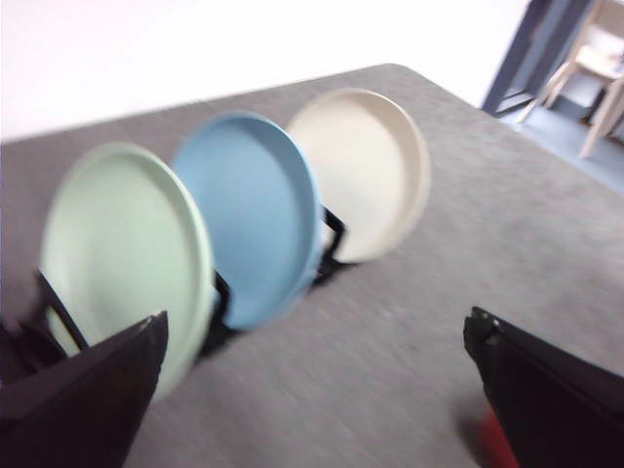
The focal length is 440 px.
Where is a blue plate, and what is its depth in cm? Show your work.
Pixel: (248, 177)
Opposite edges: (224, 114), (288, 306)
Span in pixels = √((288 - 224)² + (306 - 114)²) = 202 px
True span ≈ 20.1 cm
Depth = focal length × true span / span in pixels = 440 × 20.1 / 202 = 43.8 cm
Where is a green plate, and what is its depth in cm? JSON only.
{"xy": [127, 255], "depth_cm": 39.5}
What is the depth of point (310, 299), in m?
0.511
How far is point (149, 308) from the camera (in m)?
0.373
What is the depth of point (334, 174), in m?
0.558
